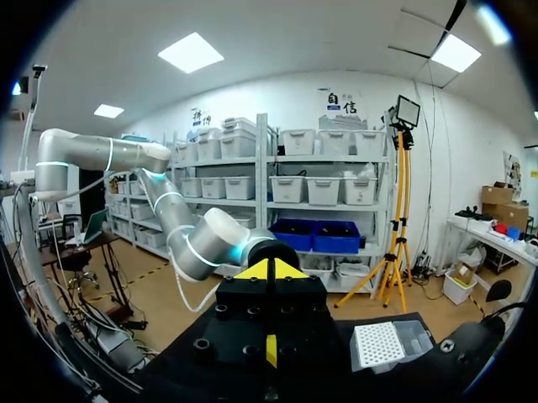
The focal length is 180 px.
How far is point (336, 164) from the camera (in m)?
1.784
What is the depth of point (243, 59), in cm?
165.7
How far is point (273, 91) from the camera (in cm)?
205.1
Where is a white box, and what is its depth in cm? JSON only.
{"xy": [322, 188], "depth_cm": 139.6}
